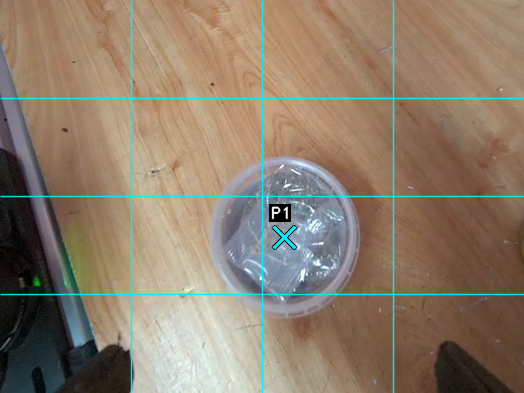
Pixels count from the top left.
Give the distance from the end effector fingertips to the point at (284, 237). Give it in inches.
2.2 inches
